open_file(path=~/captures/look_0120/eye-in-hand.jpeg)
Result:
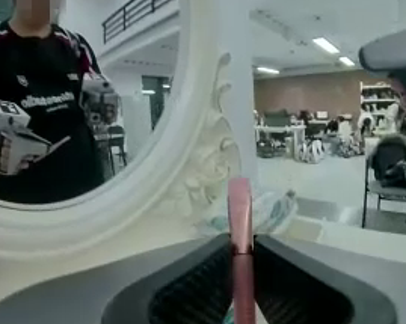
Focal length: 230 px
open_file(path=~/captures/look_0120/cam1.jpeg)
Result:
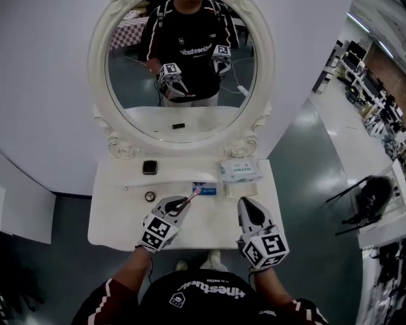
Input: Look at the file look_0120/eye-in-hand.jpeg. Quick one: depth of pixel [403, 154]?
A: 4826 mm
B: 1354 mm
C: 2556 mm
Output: B
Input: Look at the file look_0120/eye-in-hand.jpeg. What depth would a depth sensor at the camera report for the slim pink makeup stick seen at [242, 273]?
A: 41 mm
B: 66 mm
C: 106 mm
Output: C
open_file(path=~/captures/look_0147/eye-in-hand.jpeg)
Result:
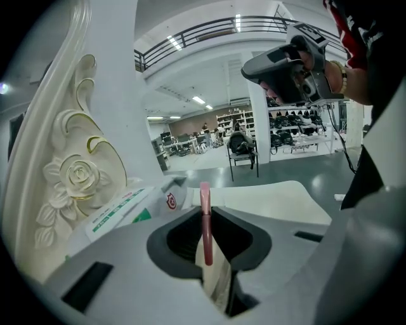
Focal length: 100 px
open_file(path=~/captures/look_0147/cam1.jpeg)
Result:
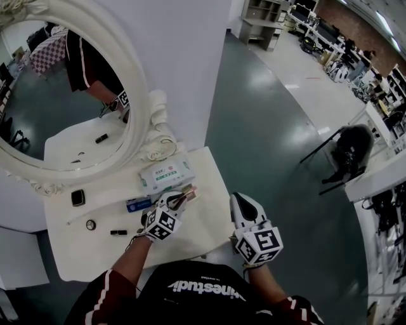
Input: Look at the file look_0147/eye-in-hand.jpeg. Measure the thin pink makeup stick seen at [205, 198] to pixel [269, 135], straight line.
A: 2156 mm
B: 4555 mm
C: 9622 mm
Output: A
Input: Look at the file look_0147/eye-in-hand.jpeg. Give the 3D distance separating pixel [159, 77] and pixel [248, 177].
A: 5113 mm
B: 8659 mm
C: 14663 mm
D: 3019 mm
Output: D
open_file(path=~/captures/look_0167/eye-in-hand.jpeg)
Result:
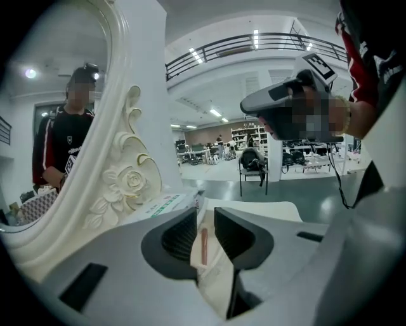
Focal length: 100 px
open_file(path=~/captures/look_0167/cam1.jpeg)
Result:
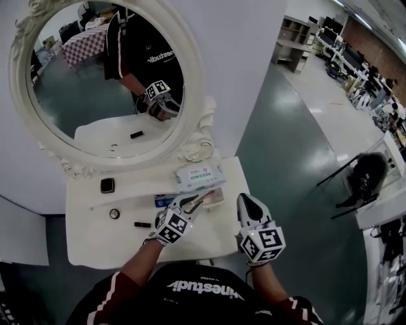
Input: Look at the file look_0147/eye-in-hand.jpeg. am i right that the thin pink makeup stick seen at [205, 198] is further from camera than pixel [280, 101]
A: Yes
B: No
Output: B
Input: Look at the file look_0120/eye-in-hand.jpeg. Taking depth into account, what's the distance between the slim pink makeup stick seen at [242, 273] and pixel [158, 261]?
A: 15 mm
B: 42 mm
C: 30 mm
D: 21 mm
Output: B
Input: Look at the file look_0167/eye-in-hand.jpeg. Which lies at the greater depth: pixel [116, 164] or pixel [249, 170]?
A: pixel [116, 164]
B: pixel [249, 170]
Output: B
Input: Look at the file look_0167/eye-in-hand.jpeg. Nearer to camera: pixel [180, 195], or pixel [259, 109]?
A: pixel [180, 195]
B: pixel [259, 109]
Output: B
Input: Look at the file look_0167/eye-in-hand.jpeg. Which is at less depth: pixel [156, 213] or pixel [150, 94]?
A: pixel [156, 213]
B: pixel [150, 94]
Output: A
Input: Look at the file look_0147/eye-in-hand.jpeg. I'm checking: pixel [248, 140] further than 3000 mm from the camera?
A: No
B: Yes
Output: A
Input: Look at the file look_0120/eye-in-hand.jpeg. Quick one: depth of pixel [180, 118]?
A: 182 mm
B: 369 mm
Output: B
